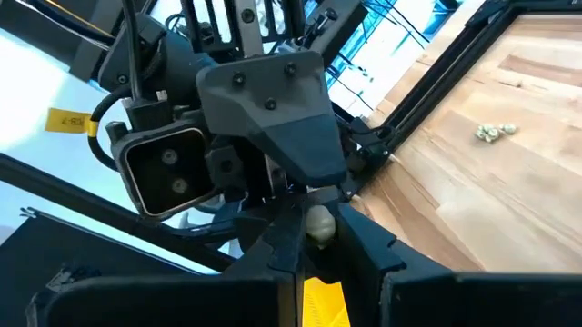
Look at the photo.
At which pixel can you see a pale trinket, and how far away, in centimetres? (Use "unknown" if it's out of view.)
[318, 222], 10 centimeters
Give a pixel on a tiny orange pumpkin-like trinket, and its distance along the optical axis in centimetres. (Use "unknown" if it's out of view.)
unknown
